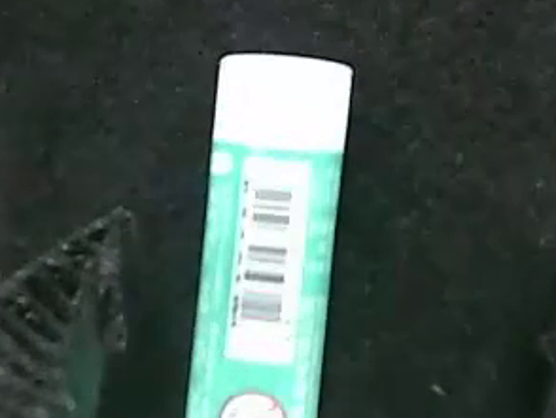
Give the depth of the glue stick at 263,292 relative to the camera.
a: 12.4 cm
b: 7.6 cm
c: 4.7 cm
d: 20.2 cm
a: 12.4 cm
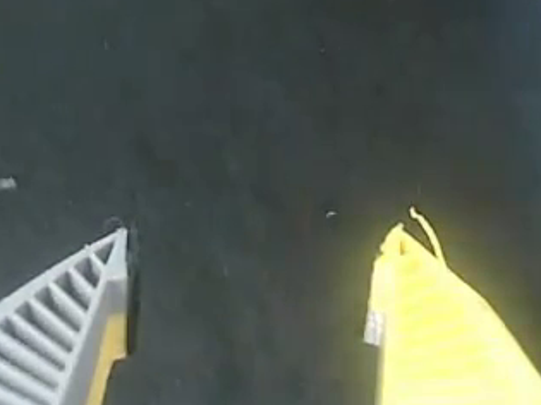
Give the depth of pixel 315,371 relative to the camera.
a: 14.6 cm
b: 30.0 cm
b: 30.0 cm
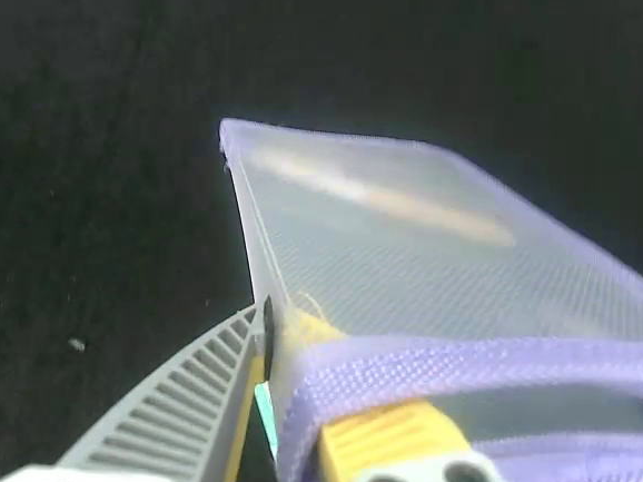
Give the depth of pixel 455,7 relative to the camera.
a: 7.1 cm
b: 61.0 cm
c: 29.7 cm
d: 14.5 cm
c: 29.7 cm
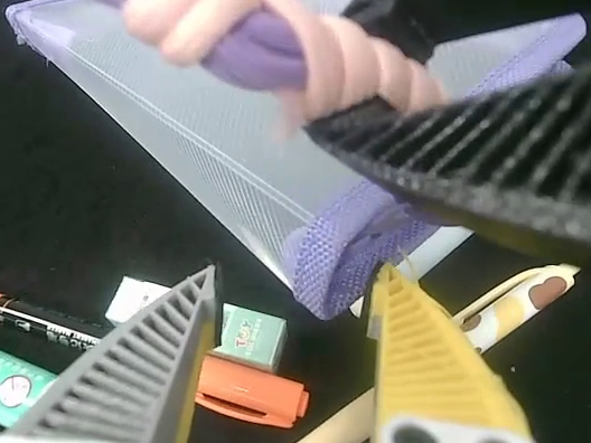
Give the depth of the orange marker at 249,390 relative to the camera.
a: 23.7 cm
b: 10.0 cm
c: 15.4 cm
c: 15.4 cm
